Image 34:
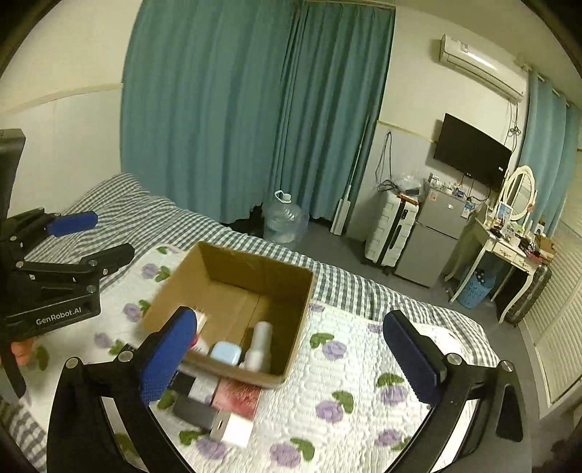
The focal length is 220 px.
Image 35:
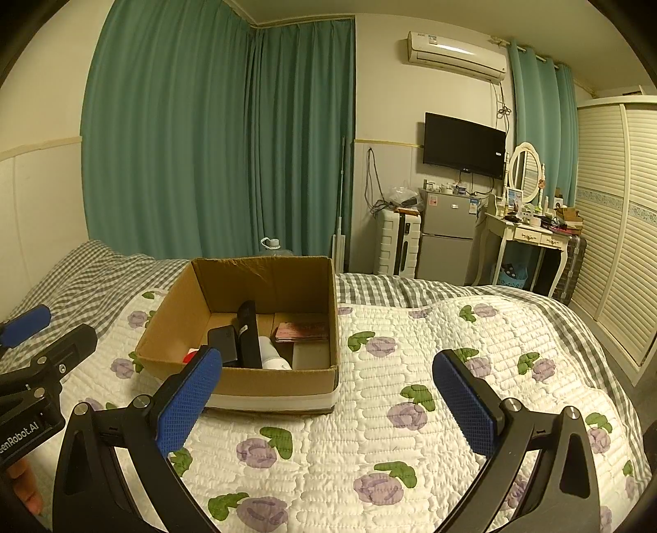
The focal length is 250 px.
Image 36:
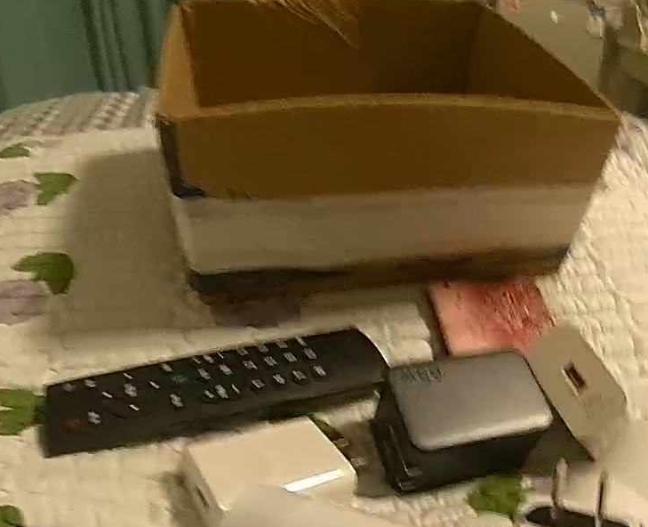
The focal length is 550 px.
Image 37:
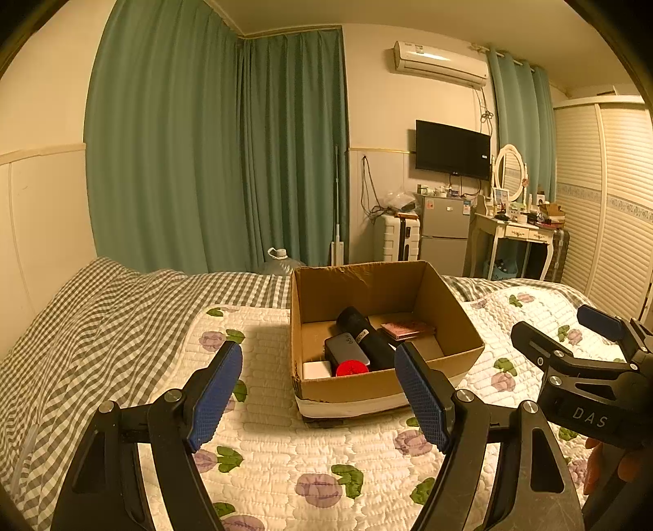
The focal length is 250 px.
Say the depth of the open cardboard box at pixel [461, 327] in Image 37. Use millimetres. 286
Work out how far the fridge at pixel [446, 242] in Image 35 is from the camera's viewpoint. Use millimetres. 1659
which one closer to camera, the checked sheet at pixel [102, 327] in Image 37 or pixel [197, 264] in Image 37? checked sheet at pixel [102, 327] in Image 37
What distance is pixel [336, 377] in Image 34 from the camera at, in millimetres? 332
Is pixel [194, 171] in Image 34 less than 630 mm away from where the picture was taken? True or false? False.
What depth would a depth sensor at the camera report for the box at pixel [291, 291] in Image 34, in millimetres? 416
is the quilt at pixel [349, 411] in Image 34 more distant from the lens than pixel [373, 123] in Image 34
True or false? False.
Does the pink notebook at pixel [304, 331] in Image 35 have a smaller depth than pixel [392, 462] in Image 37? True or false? False.
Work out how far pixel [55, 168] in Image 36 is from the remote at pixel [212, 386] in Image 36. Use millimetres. 256
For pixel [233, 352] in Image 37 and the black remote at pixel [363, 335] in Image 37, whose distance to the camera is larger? black remote at pixel [363, 335] in Image 37
